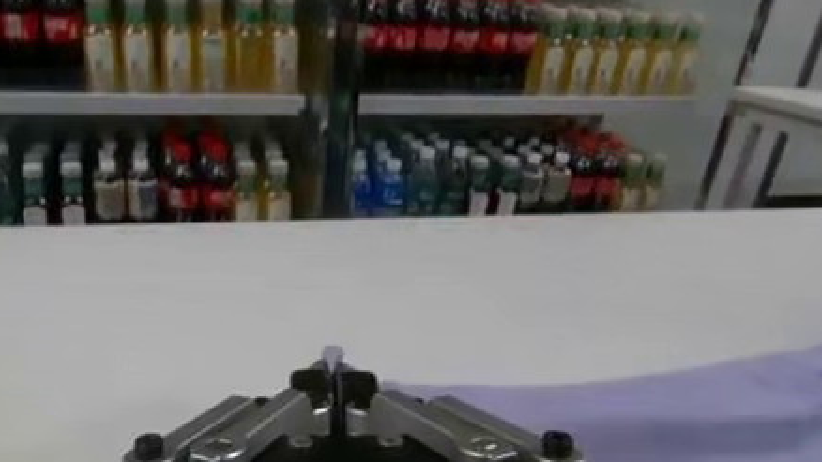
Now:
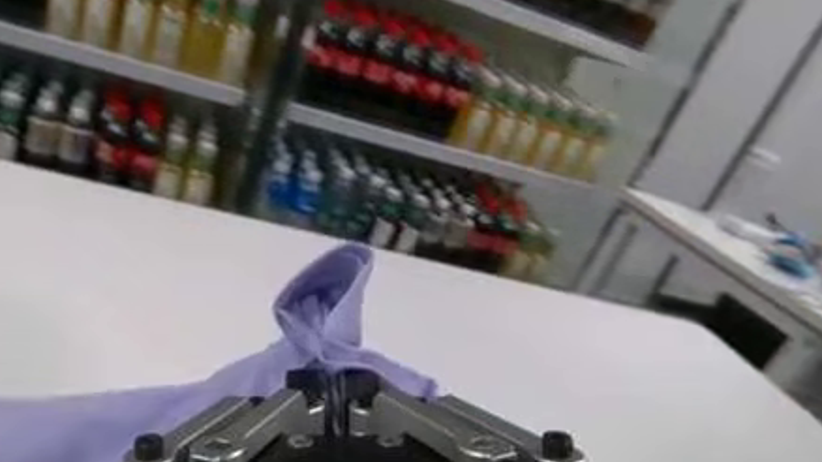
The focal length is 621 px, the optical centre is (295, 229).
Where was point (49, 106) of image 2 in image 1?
[110, 166]
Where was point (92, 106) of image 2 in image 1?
[151, 154]
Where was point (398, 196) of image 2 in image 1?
[486, 162]
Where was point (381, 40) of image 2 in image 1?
[432, 3]
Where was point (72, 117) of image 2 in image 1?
[135, 171]
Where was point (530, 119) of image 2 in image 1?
[607, 43]
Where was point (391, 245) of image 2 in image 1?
[489, 215]
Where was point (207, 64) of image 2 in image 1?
[259, 79]
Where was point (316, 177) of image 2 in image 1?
[396, 166]
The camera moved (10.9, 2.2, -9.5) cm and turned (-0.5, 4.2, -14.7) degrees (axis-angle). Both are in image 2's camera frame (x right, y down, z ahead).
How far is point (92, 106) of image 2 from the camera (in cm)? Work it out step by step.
Match in image 1: (151, 154)
Lens distortion: small
Without the rotation = (151, 154) rotated by (0.5, -4.2, 14.7) degrees = (128, 106)
Disparity in x = 128 - 92 = 36 px
Pixels from centre = 128 - 295 = -167 px
Depth = (focal length * move right - pixels from centre * move ahead) / disparity = (621 * 10.9 - (-167) * (-9.5)) / 36 = (6768.9 - 1586.5) / 36 = 5182.4 / 36 = 144.0 cm
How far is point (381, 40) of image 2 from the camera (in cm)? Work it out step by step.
Match in image 1: (432, 3)
Lens distortion: small
Without the rotation = (432, 3) rotated by (0.5, -4.2, 14.7) degrees = (438, 37)
Disparity in x = 438 - 381 = 57 px
Pixels from centre = 438 - 295 = 143 px
Depth = (focal length * move right - pixels from centre * move ahead) / disparity = (621 * 10.9 - 143 * (-9.5)) / 57 = (6768.9 - (-1358.5)) / 57 = 8127.4 / 57 = 142.6 cm
